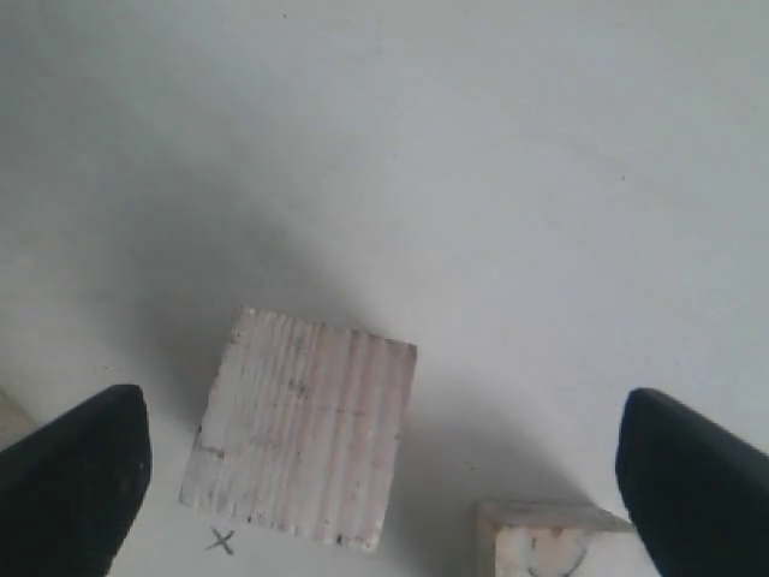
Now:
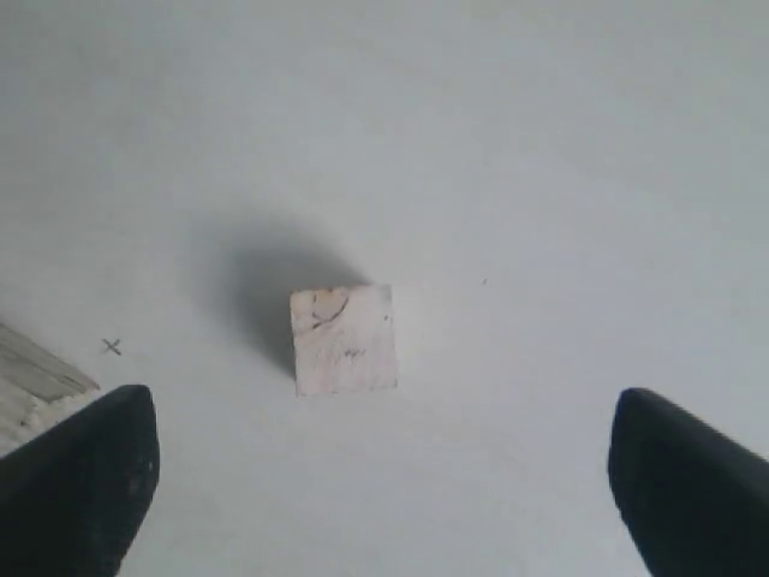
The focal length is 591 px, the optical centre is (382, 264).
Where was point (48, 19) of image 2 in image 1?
[192, 95]
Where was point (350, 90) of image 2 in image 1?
[557, 204]
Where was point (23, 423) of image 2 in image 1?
out of view
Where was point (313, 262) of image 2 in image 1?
[494, 438]
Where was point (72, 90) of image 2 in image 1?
[210, 182]
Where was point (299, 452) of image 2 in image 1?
out of view
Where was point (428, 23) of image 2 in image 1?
[667, 123]
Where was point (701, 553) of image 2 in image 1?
on the gripper
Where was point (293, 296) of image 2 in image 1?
[497, 527]
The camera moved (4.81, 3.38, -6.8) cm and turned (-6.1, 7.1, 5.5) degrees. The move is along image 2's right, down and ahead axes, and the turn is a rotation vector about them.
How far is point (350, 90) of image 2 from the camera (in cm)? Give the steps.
In image 1: (557, 204)
Lens distortion: small
Corrected for the turn = (557, 204) rotated by (6.1, -7.1, -5.5) degrees = (473, 129)
Parallax in x = 473 - 350 = 123 px
Pixels from centre = 473 - 382 = 91 px
Depth = (focal length × move right - pixels from centre × move ahead) / parallax = (591 × 4.81 - 91 × (-6.8)) / 123 = (2842.71 - (-618.8)) / 123 = 3461.51 / 123 = 28.1 cm
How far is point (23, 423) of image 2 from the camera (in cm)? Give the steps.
In image 1: out of view, so can't triangulate
Depth by eye ≈ 25.2 cm
